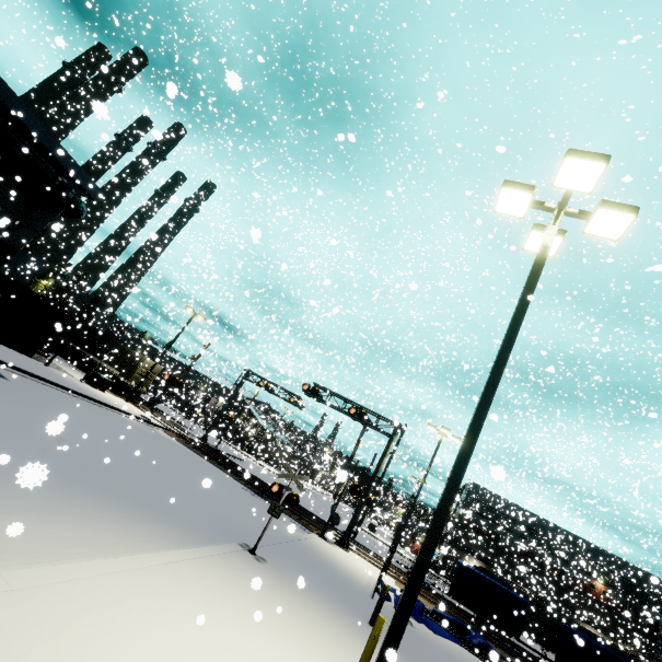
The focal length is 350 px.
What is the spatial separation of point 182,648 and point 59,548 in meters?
2.93

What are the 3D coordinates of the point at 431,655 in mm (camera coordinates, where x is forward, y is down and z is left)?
(12014, 11352, -3508)

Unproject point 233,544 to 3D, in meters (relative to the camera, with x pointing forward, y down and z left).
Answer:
(10.60, 6.55, 2.98)

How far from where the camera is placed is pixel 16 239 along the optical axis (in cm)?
1946

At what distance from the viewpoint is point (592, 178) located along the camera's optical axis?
632 cm

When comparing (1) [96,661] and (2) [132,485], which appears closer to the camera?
(1) [96,661]

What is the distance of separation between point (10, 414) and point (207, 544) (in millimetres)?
7770

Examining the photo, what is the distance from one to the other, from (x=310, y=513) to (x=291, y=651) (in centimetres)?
2584

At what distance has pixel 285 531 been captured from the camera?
60.7 feet

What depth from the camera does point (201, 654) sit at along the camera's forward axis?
202 inches

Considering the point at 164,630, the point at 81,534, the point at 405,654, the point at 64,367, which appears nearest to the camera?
the point at 164,630

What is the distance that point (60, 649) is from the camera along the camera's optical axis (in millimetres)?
3880

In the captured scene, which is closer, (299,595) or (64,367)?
(299,595)

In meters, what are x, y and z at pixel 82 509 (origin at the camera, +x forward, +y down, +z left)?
(7.97, 4.10, 5.69)

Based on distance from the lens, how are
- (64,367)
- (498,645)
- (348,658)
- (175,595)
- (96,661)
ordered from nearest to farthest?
(96,661) < (175,595) < (348,658) < (498,645) < (64,367)

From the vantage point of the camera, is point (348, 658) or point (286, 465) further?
point (286, 465)

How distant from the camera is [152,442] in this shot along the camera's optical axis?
68.9ft

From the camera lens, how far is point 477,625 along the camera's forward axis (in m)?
23.5

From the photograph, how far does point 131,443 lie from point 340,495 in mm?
12690

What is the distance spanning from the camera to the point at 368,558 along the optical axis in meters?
24.3

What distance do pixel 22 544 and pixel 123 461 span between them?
866cm

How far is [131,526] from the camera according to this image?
8.55 metres

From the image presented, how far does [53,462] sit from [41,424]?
361 cm
